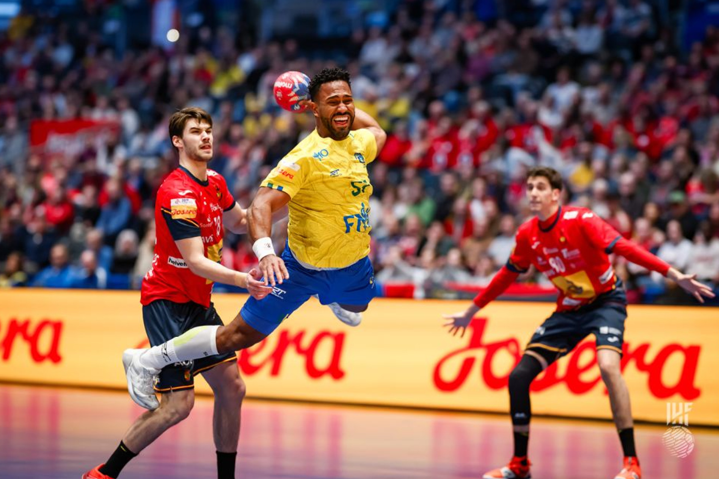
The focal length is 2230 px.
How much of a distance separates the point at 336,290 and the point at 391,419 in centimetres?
884

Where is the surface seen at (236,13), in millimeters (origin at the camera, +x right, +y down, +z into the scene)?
(-3068, -5613, 55407)

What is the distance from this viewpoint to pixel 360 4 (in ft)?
171

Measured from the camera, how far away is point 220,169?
41031 mm

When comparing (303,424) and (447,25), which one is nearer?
(303,424)

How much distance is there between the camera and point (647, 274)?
28.0 metres

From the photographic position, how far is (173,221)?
1485 centimetres

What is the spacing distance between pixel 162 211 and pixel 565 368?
10.6m

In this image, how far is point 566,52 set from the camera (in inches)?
1532

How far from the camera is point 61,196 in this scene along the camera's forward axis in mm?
40688

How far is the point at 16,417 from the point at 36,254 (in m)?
14.8

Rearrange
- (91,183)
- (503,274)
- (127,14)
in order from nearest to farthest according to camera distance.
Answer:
(503,274) < (91,183) < (127,14)

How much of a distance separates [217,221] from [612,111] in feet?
68.5

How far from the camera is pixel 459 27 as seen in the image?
1658 inches

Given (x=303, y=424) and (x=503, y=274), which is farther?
(x=303, y=424)

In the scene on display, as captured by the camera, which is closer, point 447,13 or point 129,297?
point 129,297

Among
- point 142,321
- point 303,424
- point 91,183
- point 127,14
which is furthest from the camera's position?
point 127,14

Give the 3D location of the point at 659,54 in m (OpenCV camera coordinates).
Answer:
(5.08, -3.14, 37.75)

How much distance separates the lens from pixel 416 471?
18.1 m

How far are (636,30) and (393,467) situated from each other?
21.6 m

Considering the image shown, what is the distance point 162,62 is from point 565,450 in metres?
31.5

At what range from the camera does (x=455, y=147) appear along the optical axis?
121 ft

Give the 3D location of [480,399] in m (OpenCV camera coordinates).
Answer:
(1.39, 1.84, 25.62)
